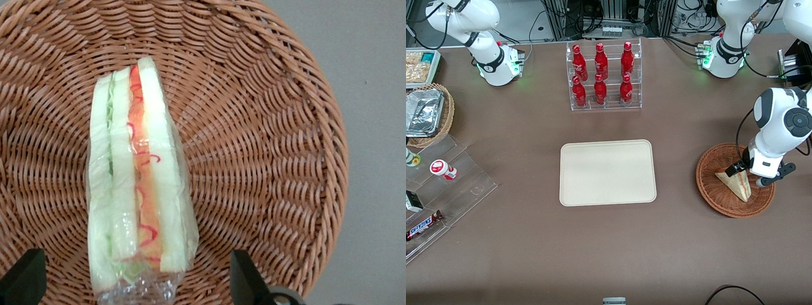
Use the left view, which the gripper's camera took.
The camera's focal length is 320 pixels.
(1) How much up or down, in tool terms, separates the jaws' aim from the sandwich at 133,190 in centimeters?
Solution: 3.4 up
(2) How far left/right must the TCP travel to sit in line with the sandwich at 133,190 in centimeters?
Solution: 0.3 left
